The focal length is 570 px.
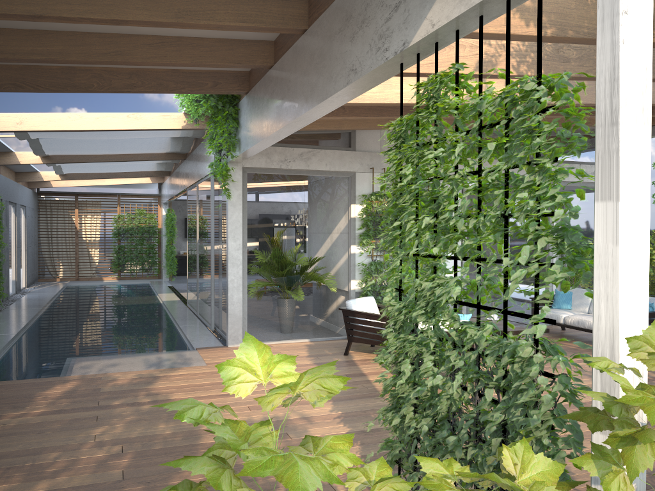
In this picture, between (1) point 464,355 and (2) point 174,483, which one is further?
(2) point 174,483

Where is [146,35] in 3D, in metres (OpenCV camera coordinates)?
(-1.74, -2.02, 5.46)

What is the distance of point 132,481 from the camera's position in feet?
12.5

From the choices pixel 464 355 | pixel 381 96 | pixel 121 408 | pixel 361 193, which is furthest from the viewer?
pixel 361 193

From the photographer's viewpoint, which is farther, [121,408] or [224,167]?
[224,167]

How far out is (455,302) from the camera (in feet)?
9.50

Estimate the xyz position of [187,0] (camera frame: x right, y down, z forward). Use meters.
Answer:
(-1.11, -1.94, 4.49)

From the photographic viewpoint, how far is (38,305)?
43.1ft

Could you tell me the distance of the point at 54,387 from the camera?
241 inches

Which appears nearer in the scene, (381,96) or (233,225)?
(381,96)

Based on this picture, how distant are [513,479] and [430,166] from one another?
1792 millimetres

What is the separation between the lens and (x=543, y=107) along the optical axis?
7.32 feet

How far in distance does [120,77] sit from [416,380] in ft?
16.8

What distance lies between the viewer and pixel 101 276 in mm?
22193

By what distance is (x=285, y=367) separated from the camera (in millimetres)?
1025

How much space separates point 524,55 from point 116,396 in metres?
5.40

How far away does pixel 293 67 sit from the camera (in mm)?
5190

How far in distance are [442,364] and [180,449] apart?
2.43 metres

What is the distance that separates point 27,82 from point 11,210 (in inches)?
411

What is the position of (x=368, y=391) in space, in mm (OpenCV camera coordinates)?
(430, 1548, 6008)

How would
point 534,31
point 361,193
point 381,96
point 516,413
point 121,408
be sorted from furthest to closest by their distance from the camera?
point 361,193 > point 381,96 > point 121,408 > point 534,31 > point 516,413

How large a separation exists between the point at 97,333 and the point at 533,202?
9.24 meters

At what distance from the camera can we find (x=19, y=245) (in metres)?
15.9
